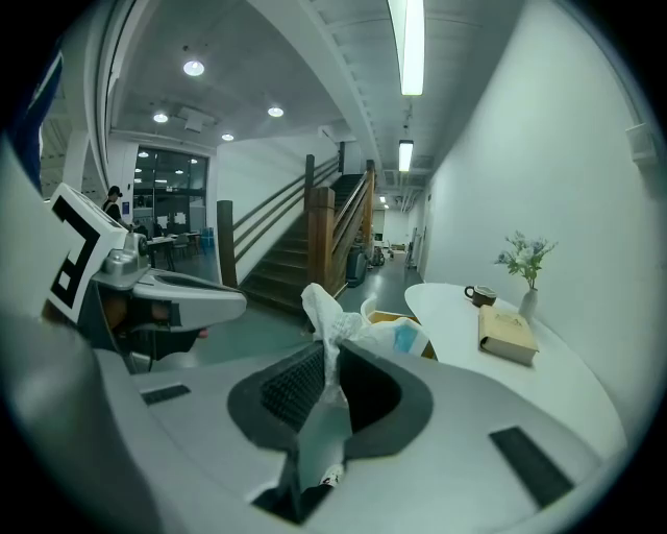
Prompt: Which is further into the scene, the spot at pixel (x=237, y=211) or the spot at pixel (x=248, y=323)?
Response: The spot at pixel (x=237, y=211).

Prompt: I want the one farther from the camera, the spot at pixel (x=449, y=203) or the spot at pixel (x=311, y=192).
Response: The spot at pixel (x=449, y=203).

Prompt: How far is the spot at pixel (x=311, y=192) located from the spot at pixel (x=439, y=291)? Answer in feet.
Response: Approximately 3.5 ft.

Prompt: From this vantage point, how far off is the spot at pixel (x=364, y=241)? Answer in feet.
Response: Approximately 10.1 ft.

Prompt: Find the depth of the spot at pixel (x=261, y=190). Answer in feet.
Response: Approximately 7.2 ft.

